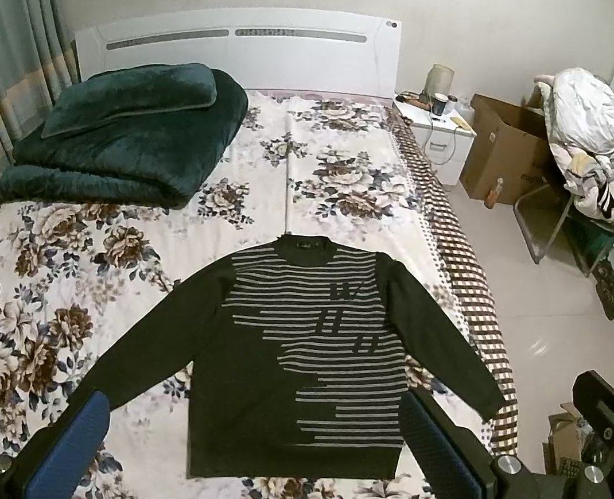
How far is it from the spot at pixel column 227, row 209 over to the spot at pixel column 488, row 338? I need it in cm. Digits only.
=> 83.2
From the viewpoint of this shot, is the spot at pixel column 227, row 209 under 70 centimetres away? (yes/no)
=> no
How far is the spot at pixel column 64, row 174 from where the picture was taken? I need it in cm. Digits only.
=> 96.1
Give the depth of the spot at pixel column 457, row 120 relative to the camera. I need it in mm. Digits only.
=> 1783
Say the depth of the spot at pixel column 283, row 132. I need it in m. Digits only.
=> 1.380
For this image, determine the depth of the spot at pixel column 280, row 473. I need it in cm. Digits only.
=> 58.1
